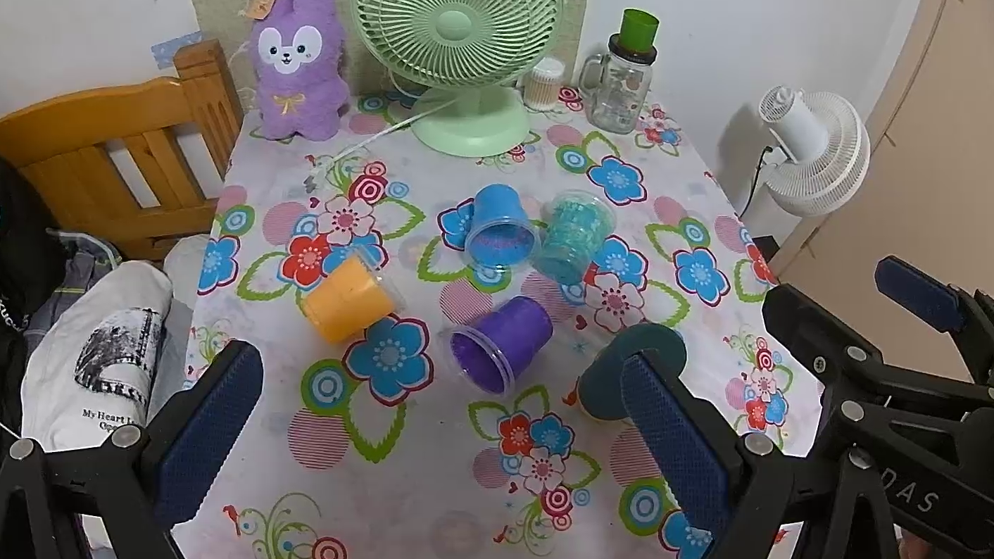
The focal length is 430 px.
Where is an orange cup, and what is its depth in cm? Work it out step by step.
Position in the image: (349, 298)
Edge pixels: (315, 329), (378, 279)
Apparent size = √((378 - 315)² + (329 - 279)²) = 80 px
Physical size ≈ 7.4 cm
Distance = focal length · physical size / apparent size = 430 · 7.4 / 80 = 39.8 cm
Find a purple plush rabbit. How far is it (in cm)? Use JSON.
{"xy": [296, 68], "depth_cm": 52.7}
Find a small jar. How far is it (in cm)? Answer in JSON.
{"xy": [545, 82], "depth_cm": 61.3}
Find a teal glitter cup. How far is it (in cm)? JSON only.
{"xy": [574, 235], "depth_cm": 42.2}
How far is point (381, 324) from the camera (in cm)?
42.1
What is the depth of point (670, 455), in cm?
7.7
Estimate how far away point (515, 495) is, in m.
0.312
